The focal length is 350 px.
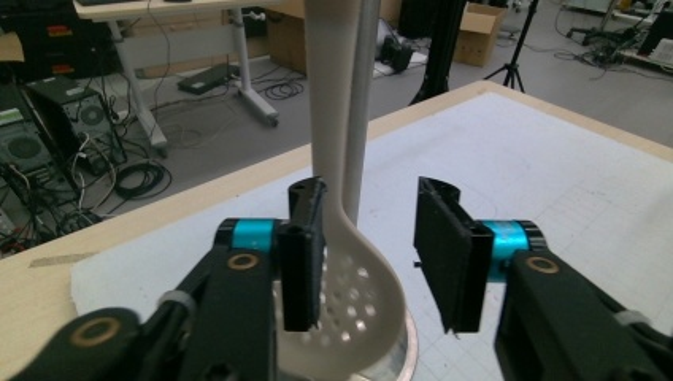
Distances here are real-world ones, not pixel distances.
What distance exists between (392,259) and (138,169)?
1.459 meters

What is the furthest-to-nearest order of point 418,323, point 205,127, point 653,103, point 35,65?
point 653,103
point 35,65
point 205,127
point 418,323

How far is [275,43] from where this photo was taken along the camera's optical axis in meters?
2.503

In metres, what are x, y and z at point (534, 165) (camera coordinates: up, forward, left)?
(0.038, 0.534, -0.307)

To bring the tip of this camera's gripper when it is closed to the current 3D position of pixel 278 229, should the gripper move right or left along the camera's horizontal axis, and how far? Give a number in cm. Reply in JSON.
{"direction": "left", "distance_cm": 2.3}

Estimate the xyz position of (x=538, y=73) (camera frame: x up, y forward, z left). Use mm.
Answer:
(942, 2762, -1631)

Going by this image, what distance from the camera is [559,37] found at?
3.545 meters

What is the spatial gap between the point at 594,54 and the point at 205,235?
3.959m

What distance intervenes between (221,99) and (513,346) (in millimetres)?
2202

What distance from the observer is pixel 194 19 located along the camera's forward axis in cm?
176.5

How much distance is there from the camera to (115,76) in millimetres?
2221

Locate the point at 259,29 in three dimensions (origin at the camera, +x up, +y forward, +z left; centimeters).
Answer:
(117.6, 250.4, 56.4)

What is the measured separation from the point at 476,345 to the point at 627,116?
268.2 centimetres

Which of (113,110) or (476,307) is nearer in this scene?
(476,307)

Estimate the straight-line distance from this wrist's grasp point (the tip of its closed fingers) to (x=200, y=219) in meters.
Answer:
0.349

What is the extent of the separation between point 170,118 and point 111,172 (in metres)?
0.555

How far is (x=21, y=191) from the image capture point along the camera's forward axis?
1.186 m

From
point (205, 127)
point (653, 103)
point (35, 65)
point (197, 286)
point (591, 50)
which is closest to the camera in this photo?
point (197, 286)

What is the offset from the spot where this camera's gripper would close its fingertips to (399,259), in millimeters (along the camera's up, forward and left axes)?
(-69, 266, -59)

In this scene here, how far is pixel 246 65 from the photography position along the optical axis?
76.35 inches

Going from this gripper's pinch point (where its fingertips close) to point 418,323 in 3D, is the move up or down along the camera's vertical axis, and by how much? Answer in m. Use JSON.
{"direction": "down", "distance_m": 0.117}

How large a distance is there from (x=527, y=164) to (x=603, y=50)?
11.924 feet

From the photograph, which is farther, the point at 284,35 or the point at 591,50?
the point at 591,50

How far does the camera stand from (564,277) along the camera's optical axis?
2.55 inches

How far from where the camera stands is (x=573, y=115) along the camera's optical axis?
705 millimetres

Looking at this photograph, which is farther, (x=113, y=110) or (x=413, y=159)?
(x=113, y=110)

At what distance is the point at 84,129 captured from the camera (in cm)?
132.5
